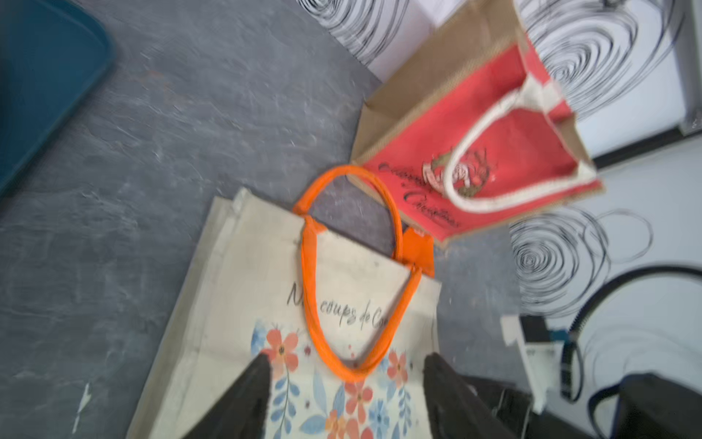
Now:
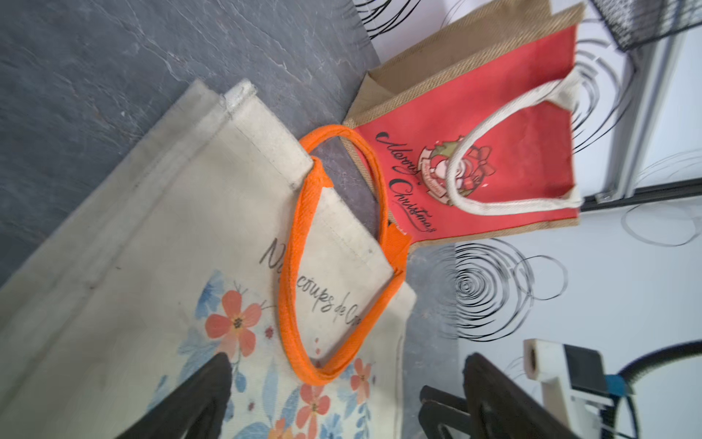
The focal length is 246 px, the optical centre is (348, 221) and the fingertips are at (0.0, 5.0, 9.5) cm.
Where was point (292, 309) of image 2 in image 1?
[319, 329]
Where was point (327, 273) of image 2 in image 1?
[344, 293]
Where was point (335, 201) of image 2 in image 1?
[333, 238]
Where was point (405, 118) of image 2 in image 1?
[397, 149]
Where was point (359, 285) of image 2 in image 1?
[377, 293]
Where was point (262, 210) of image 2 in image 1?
[278, 267]
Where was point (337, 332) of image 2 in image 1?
[366, 335]
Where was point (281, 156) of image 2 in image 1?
[280, 226]
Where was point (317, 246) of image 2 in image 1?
[328, 276]
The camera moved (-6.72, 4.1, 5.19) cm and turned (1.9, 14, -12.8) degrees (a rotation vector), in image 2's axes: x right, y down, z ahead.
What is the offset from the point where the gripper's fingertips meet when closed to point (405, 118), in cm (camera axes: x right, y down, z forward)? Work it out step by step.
Match in image 1: (397, 149)
Lens distortion: small
With the camera's turn undone = (397, 149) rotated by (-1.9, -14, 12.8) degrees = (350, 165)
Shift in x = 350 - 405 = -55 px
Pixels from centre = 350 - 348 = 2 px
Depth = (focal length · move right - pixels from centre · move ahead) / shift = (246 · (-6.72) - 2 · 5.19) / (-55) = (-1653.12 - 10.38) / (-55) = -1663.5 / (-55) = 30.2 cm
Right of the camera ≈ 7.0 cm
Down from the camera ≈ -11.9 cm
From the fingertips = (right, down, depth) - fingertips = (7.0, -11.9, 30.2) - (0.0, 5.0, 9.5) = (7.0, -16.9, 20.7) cm
Between the fingers? no
